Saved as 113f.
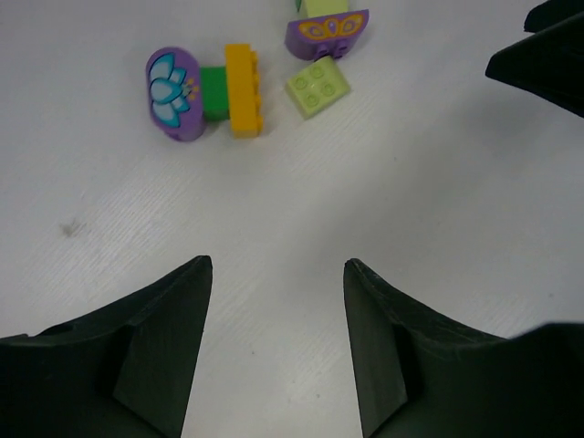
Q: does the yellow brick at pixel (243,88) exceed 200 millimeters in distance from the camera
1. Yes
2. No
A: 1
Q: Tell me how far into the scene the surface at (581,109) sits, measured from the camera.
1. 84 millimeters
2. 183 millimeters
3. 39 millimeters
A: 2
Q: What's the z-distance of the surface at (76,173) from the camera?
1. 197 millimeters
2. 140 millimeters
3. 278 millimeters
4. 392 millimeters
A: 3
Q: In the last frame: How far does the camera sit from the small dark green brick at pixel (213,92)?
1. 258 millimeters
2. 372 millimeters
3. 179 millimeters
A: 1
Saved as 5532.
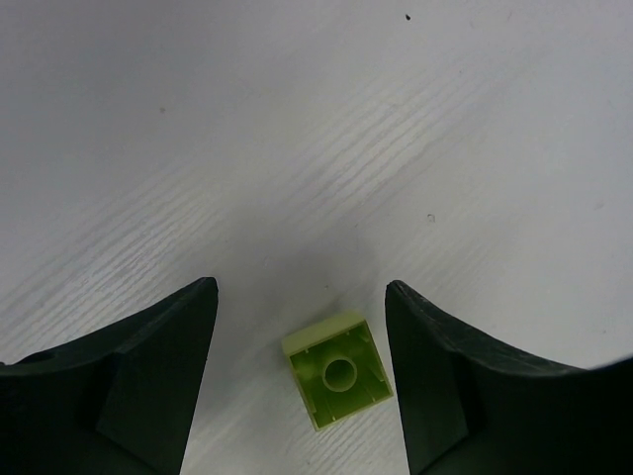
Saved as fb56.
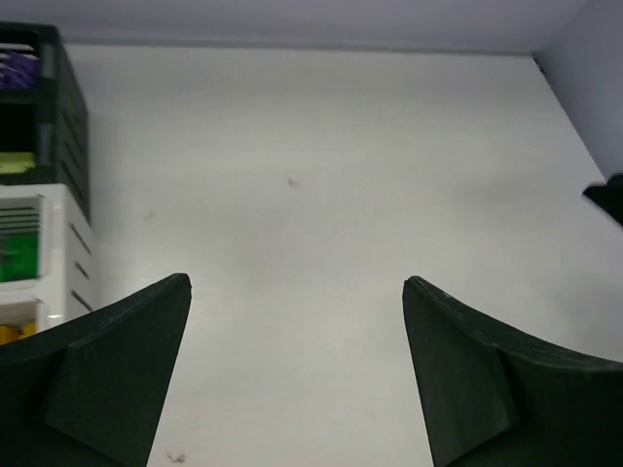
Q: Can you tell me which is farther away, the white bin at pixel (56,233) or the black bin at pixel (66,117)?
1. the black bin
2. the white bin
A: 1
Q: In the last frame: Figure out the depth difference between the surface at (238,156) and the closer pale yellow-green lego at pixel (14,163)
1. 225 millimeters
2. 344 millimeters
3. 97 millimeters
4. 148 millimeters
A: 4
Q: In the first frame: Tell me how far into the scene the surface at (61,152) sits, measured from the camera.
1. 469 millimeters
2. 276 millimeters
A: 2
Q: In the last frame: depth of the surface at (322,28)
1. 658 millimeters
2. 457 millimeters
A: 1
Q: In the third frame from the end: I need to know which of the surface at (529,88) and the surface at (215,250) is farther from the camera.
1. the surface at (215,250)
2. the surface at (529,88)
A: 1
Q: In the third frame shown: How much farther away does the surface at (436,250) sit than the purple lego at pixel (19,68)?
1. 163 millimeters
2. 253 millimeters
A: 1
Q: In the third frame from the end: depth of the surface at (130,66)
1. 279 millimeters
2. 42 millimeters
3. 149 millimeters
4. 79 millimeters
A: 1
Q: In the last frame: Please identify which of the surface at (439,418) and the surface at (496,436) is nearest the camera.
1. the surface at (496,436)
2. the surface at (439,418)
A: 1
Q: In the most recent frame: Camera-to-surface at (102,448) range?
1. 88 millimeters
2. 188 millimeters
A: 1
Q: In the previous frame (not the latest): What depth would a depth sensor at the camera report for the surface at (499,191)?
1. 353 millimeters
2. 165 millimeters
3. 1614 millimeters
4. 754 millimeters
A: 2
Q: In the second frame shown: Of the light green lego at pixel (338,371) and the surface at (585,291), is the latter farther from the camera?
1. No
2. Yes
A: 2
